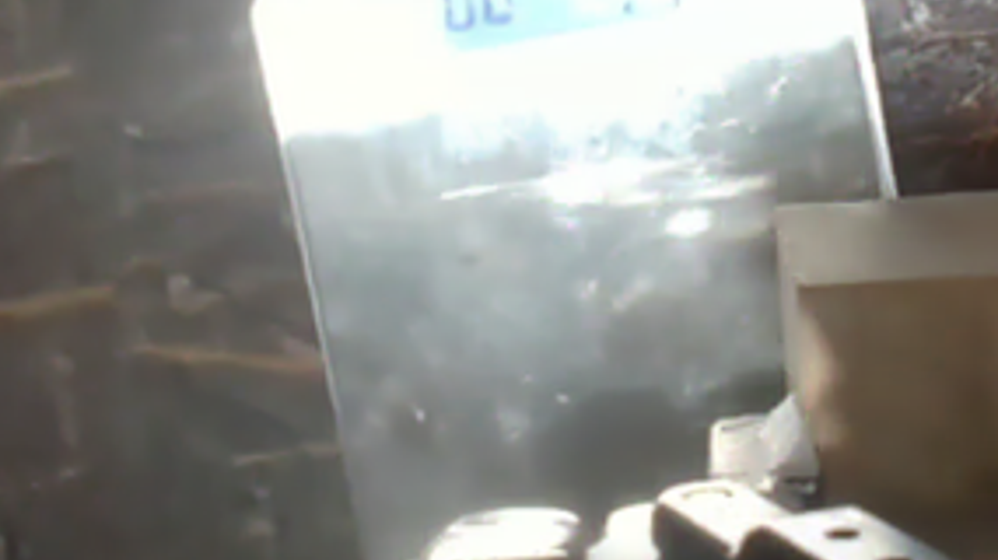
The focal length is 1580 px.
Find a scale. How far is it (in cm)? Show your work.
Location: (565, 92)
Edge pixels: (310, 281), (886, 161)
Size in the image = √((886 - 310)² + (281 - 161)²) = 588 px
Real size ≈ 10.4 cm
Distance = focal length × real size / size in the image = 1580 × 10.4 / 588 = 27.9 cm
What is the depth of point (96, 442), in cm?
29.4
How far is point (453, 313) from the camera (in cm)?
27.9
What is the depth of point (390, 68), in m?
0.278
